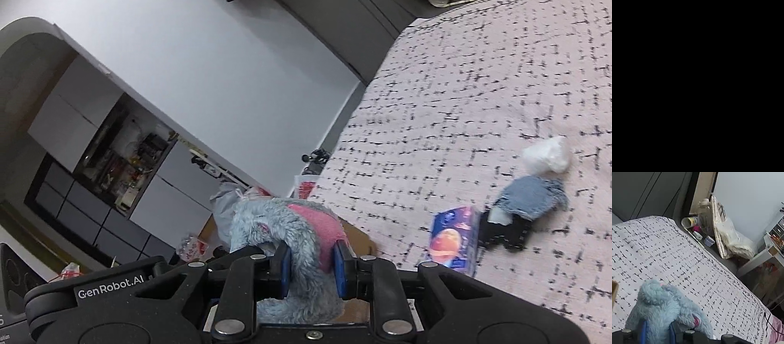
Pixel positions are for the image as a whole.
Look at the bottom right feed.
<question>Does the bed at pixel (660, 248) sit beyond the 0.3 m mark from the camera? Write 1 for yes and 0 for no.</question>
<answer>1</answer>
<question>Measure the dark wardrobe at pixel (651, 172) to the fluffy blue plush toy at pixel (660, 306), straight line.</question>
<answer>That's roughly 1.423 m.</answer>
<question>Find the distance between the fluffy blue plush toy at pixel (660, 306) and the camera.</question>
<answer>It's about 0.144 m away.</answer>
